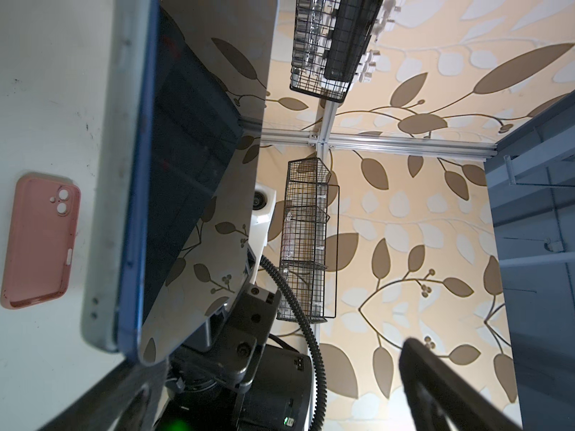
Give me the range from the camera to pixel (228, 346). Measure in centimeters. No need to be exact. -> 14 centimeters
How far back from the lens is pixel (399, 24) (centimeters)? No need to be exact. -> 45 centimeters
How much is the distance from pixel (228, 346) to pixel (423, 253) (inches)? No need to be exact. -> 28 inches
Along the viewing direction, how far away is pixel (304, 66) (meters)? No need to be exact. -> 0.34 meters
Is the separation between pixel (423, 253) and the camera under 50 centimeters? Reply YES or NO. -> NO
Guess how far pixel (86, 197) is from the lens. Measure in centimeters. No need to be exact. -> 37 centimeters
